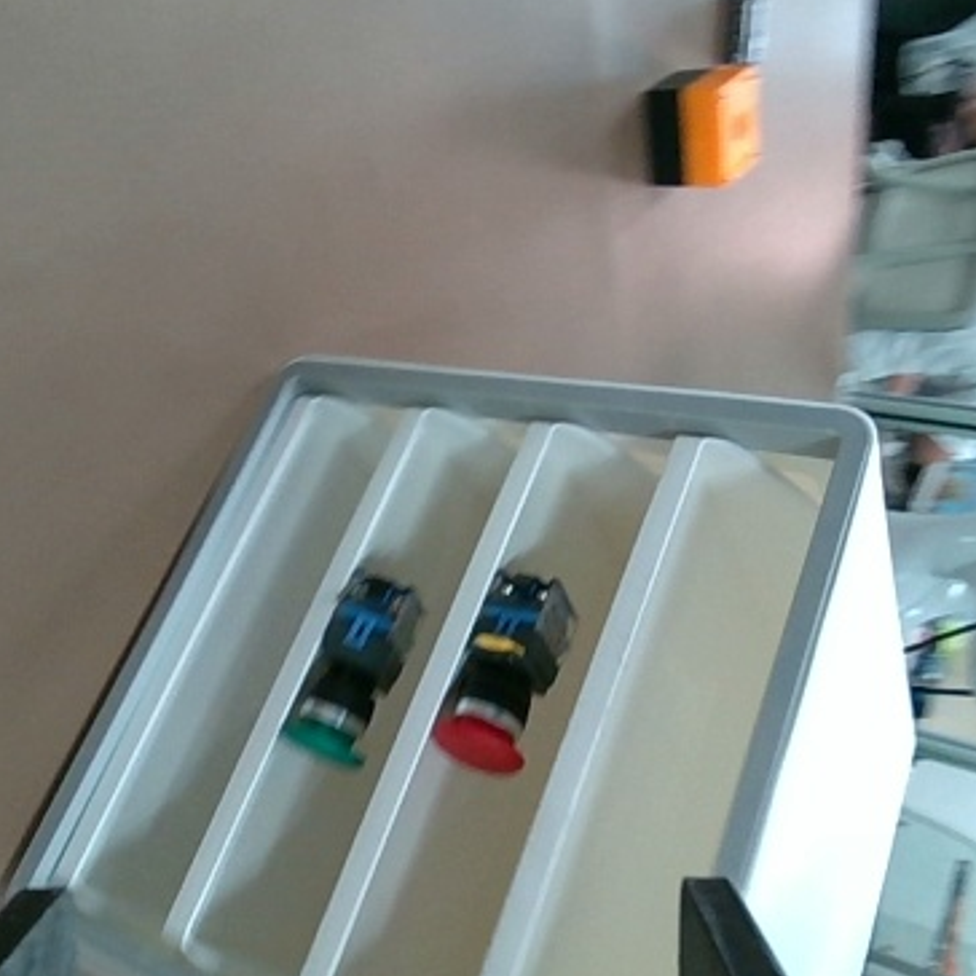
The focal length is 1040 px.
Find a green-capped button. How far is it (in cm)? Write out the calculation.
Pixel: (349, 674)
Opposite edges: (318, 752), (392, 583)
Span in the image = √((392 − 318)² + (752 − 583)²) = 184 px
Physical span ≈ 7.6 cm
Depth = focal length × physical span ÷ span in the image = 1040 × 7.6 ÷ 184 = 43.0 cm
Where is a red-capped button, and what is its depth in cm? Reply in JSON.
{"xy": [502, 663], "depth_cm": 41.3}
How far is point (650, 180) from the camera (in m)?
0.854
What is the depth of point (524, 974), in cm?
34.2
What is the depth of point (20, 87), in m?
0.382
